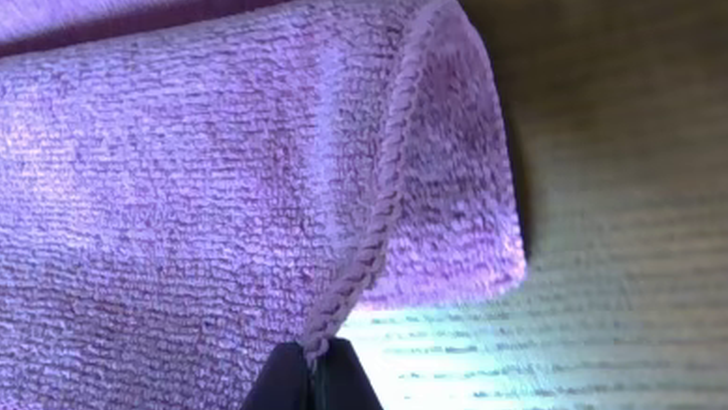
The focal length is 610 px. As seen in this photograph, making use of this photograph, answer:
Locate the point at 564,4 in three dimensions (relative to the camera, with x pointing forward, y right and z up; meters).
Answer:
(0.132, 0.043, 0.043)

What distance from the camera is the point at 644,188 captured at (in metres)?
0.135

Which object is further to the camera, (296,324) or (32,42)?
(32,42)

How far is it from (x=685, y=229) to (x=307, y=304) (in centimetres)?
8.1

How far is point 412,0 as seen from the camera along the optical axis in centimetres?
11.3

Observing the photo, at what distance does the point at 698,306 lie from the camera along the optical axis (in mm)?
137

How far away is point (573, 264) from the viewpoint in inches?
5.61

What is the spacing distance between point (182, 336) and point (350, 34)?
0.074m

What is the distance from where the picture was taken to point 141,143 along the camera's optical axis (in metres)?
0.133

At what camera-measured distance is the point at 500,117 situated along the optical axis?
127 mm

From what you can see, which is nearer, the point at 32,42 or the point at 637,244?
the point at 637,244

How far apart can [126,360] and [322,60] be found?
0.081 meters

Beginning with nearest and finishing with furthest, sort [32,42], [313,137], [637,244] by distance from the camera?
[313,137], [637,244], [32,42]

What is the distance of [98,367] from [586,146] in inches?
4.76

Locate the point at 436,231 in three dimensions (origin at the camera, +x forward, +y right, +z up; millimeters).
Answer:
(130, 15, -5)

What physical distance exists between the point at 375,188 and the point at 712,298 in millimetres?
79

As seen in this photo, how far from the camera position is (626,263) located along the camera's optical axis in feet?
0.457

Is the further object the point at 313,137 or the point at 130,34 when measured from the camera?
the point at 130,34

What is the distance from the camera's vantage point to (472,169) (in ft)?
0.416

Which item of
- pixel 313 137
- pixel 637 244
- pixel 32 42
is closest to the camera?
pixel 313 137

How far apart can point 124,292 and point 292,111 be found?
0.060m

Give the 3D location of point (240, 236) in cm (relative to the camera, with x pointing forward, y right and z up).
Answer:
(12.6, -2.6, -0.7)

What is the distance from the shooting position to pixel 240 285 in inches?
4.98
